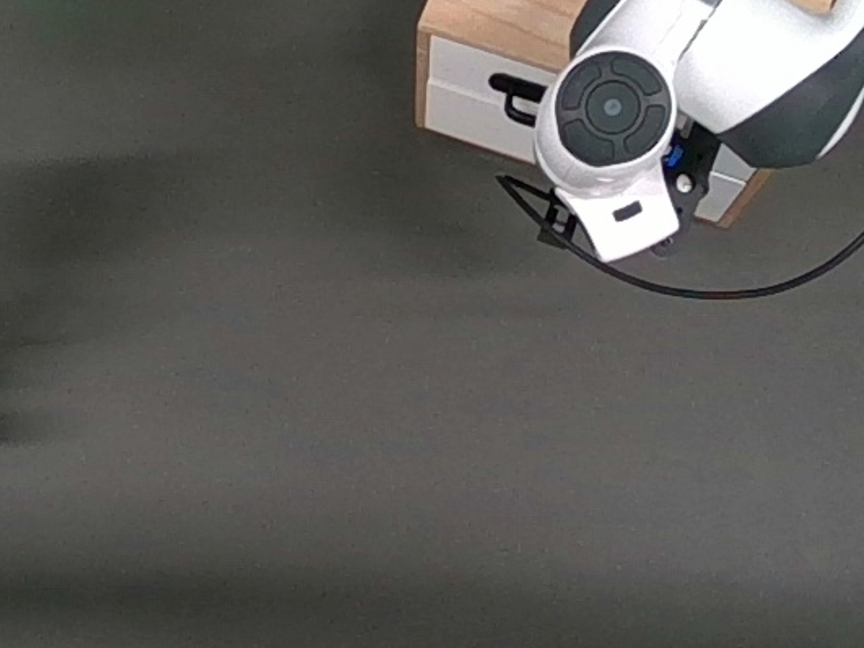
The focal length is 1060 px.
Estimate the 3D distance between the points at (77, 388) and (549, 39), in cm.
57.3
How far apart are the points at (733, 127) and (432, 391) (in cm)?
47.0
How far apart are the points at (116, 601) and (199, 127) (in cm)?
49.8
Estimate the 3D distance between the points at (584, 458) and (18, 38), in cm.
77.5
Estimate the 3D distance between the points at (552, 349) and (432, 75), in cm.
29.9
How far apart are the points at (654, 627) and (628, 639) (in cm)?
2.6
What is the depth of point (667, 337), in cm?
106.3
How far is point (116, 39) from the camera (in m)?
1.213
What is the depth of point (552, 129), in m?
0.650
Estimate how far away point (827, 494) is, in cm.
100.2
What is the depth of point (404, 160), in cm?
114.8
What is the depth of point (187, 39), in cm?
121.2
